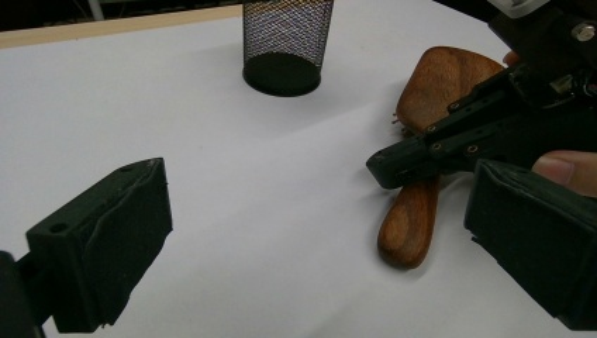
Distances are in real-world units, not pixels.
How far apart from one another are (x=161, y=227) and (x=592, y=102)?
0.186m

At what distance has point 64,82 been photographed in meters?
0.277

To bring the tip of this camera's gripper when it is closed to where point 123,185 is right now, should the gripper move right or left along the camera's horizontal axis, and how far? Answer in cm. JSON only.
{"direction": "left", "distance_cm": 5.3}

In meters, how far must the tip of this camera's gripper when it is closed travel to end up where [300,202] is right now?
0.101

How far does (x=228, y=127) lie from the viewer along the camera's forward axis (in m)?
0.259

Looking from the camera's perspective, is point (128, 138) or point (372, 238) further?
point (128, 138)

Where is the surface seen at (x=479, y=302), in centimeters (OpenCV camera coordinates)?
(10.5, 7.7, 17.6)

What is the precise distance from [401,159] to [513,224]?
127 millimetres

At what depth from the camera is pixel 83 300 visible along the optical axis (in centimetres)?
6.0

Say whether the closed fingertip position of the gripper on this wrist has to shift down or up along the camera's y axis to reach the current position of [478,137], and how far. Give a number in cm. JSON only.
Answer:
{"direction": "up", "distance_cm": 2.5}

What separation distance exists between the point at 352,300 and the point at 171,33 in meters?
0.364

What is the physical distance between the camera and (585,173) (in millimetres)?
130

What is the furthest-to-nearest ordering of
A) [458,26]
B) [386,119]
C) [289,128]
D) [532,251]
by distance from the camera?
[458,26] → [386,119] → [289,128] → [532,251]

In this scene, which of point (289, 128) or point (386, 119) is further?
point (386, 119)

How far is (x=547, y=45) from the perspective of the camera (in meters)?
0.137

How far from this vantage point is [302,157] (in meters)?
0.244

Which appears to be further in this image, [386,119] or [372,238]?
[386,119]

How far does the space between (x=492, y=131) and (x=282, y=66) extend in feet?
0.608

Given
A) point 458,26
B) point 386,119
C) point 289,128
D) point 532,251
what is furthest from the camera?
point 458,26

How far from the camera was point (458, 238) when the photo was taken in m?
0.206

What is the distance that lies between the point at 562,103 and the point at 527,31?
39 millimetres

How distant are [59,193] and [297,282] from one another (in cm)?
16.1

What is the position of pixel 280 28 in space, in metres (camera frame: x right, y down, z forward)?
(-0.015, -0.119, 0.259)

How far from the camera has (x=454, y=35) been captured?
1.545 feet

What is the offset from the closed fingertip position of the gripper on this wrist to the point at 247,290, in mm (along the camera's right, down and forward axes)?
(-37, 59, 52)

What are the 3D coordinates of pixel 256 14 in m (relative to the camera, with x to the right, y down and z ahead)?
(-0.035, -0.131, 0.258)

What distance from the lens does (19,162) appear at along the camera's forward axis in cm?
20.8
